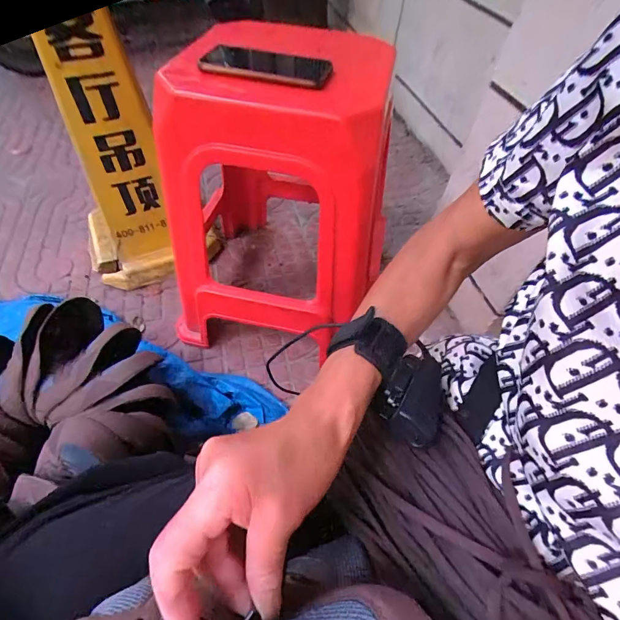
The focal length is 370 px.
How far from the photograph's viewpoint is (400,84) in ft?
4.022

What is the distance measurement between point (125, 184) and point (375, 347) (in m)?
0.702

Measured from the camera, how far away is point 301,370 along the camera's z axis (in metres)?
0.773

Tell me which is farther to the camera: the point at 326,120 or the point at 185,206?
the point at 185,206

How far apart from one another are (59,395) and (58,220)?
599mm

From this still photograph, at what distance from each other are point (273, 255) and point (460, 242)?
69.9 cm

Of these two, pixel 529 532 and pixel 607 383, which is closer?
pixel 607 383

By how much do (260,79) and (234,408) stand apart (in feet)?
1.709

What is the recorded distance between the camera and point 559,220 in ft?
0.618

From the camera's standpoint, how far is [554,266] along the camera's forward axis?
0.180 meters

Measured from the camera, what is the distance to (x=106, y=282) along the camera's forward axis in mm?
855

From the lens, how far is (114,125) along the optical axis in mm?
666

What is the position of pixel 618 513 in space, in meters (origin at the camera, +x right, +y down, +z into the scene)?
(0.131, 0.087, 0.159)

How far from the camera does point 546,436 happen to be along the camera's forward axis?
18.7cm

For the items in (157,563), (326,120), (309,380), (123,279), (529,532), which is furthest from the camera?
(123,279)

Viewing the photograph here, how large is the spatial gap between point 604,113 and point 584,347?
0.120 meters

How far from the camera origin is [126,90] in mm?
636

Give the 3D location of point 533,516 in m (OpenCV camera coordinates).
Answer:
(0.132, 0.122, 0.221)

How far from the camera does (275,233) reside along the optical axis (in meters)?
0.997

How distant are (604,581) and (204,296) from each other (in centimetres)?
60.5

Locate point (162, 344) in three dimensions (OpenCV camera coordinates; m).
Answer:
(-0.306, 0.072, 0.774)

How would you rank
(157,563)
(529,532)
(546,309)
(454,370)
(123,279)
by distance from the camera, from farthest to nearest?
(123,279), (454,370), (529,532), (546,309), (157,563)
